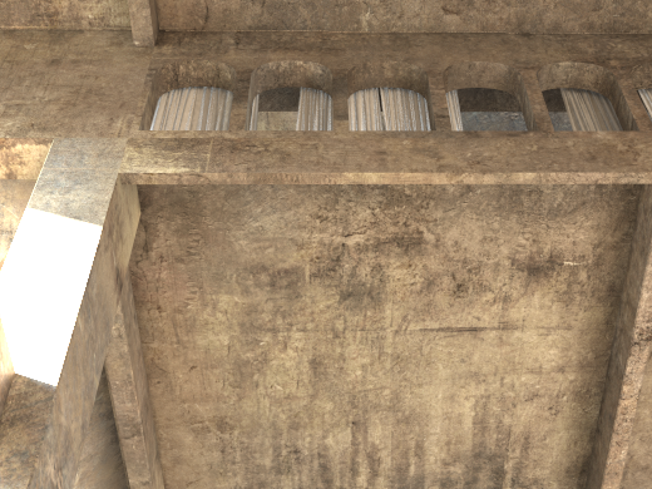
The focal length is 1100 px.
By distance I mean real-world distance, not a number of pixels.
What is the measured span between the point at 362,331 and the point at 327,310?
417mm

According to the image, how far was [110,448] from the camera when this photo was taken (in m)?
11.2

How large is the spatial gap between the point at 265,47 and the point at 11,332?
465cm

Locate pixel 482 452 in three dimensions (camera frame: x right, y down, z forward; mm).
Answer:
(1635, 2170, 11343)

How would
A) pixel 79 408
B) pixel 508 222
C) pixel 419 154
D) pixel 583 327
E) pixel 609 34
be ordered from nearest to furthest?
pixel 79 408 → pixel 419 154 → pixel 508 222 → pixel 583 327 → pixel 609 34

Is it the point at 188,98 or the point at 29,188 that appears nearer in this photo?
the point at 29,188

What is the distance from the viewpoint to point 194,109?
10.5m

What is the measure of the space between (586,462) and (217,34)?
576 cm

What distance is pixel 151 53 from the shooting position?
425 inches

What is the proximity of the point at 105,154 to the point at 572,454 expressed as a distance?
569 cm

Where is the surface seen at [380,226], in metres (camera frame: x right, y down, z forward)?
(0.49, -0.16, 9.83)

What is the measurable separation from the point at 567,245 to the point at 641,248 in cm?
68

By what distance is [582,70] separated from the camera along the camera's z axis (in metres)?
10.6

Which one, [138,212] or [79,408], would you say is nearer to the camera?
[79,408]

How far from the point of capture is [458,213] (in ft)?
32.0

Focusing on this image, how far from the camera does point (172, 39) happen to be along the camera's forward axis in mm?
11049

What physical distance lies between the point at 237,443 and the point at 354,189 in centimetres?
321

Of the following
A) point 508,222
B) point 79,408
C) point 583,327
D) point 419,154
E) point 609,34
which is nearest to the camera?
point 79,408

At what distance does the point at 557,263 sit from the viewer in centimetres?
1004

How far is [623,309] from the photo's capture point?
33.2 feet

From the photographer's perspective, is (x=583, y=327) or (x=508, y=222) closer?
(x=508, y=222)

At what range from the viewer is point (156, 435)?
1122 centimetres

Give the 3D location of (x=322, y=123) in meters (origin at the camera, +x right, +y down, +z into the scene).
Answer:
(-0.02, -1.09, 10.26)
